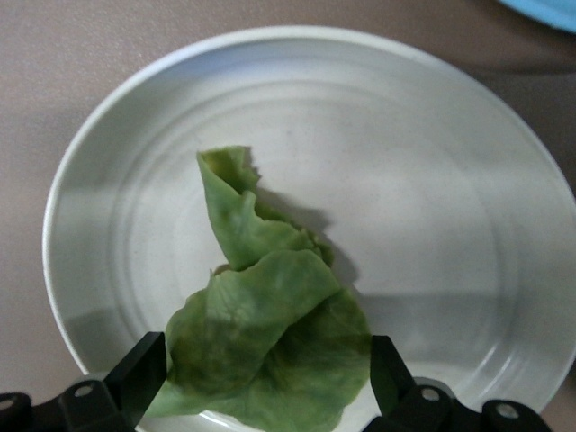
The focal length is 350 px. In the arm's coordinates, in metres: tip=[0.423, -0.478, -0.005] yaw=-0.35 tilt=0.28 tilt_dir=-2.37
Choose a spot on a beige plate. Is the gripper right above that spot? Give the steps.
Beige plate: at (404, 180)
Where the gripper would land: (268, 351)
Error right in the image ≈ 0.053 m
Error up in the image ≈ 0.084 m
Image right, in the arm's axes = (cos(yaw), sin(yaw)) = (cos(-0.35), sin(-0.35)) = (0.939, -0.343)
Image up, in the arm's axes = (-sin(yaw), cos(yaw)) = (0.343, 0.939)
Move = error right × image right + error up × image up = 0.053 × (0.939, -0.343) + 0.084 × (0.343, 0.939) = (0.079, 0.061) m
Goal = tip + move = (0.423, -0.478) + (0.079, 0.061) = (0.502, -0.417) m
Length of the move = √(0.079² + 0.061²) = 0.100 m
Lined up (within 0.02 m)? 0.100 ≥ 0.02, so no
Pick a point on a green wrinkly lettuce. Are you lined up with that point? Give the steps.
Green wrinkly lettuce: at (261, 333)
Where the gripper would land: (268, 351)
Error right in the image ≈ 0.003 m
Error up in the image ≈ 0.032 m
Image right, in the arm's axes = (cos(yaw), sin(yaw)) = (cos(-0.35), sin(-0.35)) = (0.939, -0.343)
Image up, in the arm's axes = (-sin(yaw), cos(yaw)) = (0.343, 0.939)
Move = error right × image right + error up × image up = 0.003 × (0.939, -0.343) + 0.032 × (0.343, 0.939) = (0.014, 0.029) m
Goal = tip + move = (0.423, -0.478) + (0.014, 0.029) = (0.437, -0.449) m
Length of the move = √(0.014² + 0.029²) = 0.032 m
Lined up (within 0.02 m)? 0.032 ≥ 0.02, so no
